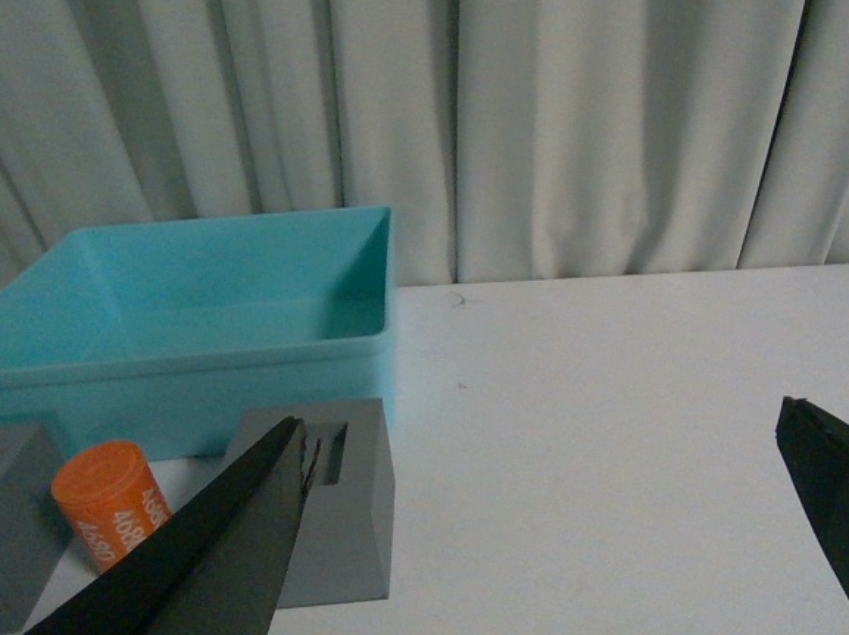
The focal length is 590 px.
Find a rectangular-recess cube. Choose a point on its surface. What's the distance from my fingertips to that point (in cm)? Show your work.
Where the fingertips would meet: pixel (517, 422), depth ≈ 10.0 cm
Rectangular-recess cube: pixel (342, 501), depth ≈ 31.0 cm
Ahead = object depth - fingertip depth = 31.0 - 10.0 = 21.0 cm
Right of the fingertips ≈ -7.7 cm
Down from the fingertips ≈ 9.0 cm
Straight-line distance = √(ahead² + right² + down²) = √(21.0² + (-7.7)² + 9.0²) = 24.1 cm
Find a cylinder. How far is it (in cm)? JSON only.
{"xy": [108, 501], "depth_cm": 32.2}
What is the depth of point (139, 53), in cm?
52.7
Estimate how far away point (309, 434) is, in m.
0.364
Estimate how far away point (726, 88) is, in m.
0.541
